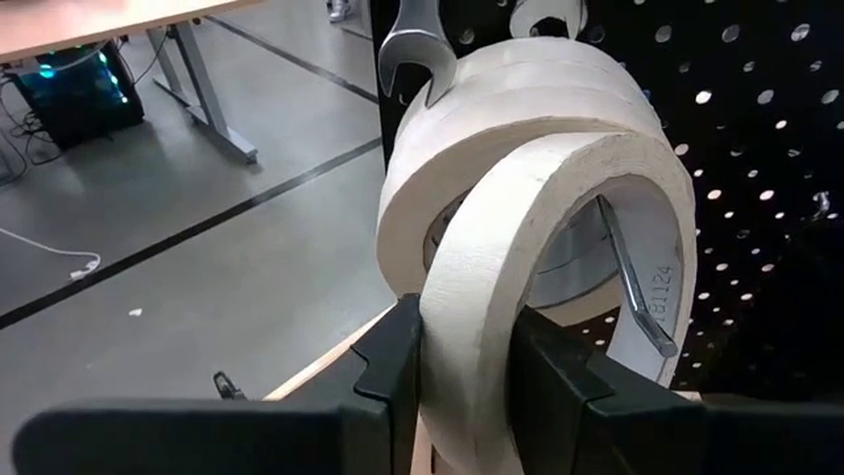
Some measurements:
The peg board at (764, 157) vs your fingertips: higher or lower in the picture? higher
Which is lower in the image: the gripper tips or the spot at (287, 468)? the spot at (287, 468)
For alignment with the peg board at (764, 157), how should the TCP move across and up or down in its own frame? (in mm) 146 mm right and 25 mm up
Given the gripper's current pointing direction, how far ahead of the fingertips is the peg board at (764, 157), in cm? 10.1 cm
